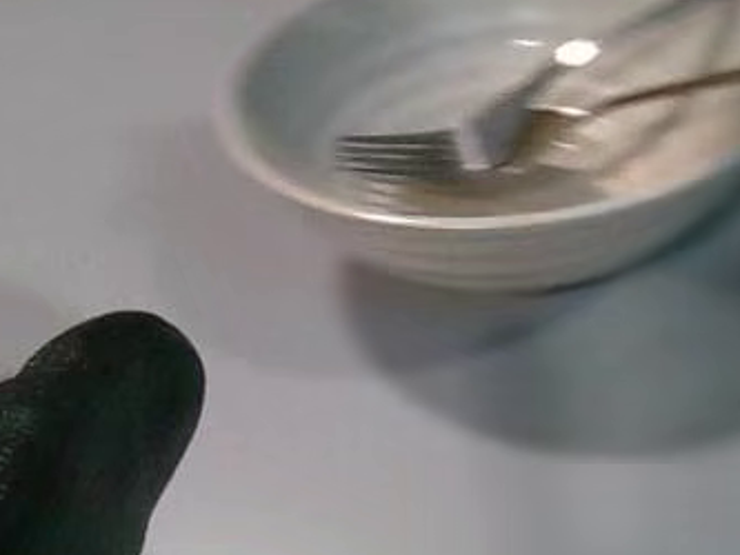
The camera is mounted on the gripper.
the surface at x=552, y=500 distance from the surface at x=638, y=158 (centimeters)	11.4
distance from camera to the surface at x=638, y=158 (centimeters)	27.5
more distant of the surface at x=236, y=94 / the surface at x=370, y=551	surface at x=236, y=94
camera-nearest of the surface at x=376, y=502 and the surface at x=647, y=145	surface at x=376, y=502
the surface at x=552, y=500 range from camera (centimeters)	21.8
